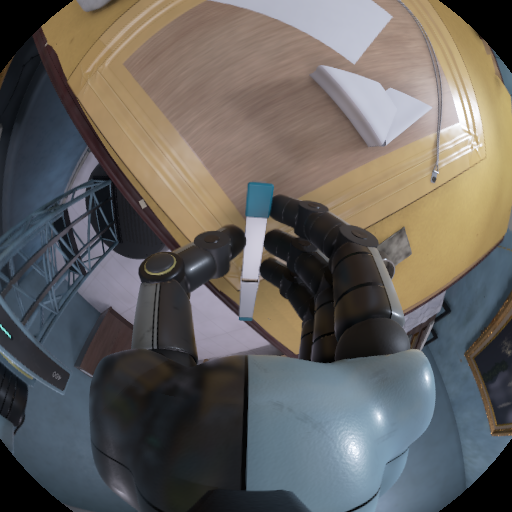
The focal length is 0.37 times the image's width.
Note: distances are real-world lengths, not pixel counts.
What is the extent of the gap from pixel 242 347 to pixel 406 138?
7.066 feet

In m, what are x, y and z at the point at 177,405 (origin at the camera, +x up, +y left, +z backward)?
(-0.025, 0.013, -0.023)

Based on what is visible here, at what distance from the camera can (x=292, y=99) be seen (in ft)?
0.46

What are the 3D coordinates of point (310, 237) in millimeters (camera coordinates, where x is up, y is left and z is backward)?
(11, -33, -113)

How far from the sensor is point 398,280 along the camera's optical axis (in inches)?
12.20

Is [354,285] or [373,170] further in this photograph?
[373,170]

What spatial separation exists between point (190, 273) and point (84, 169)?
1.45 meters

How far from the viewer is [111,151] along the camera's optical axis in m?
0.18

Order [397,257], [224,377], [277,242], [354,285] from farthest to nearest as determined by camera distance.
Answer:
1. [397,257]
2. [277,242]
3. [354,285]
4. [224,377]

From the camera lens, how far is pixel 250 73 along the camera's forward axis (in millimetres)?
125

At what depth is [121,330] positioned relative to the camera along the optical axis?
1.60 meters

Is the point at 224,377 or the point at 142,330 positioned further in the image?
the point at 142,330

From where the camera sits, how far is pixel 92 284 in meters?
1.45

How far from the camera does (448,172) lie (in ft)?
0.50

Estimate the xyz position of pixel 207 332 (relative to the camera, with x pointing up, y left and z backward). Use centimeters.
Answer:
(-77.2, 48.9, -176.5)

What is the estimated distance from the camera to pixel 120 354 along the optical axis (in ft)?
0.12

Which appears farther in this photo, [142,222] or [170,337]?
[142,222]

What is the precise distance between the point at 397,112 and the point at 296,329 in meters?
0.42

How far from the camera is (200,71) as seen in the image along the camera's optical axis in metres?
0.12

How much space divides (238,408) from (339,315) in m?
0.05

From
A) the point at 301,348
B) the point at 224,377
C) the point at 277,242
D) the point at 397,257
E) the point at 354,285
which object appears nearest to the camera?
the point at 224,377

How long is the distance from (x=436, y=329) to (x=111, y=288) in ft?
10.01

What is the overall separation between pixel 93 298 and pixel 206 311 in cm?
144.9
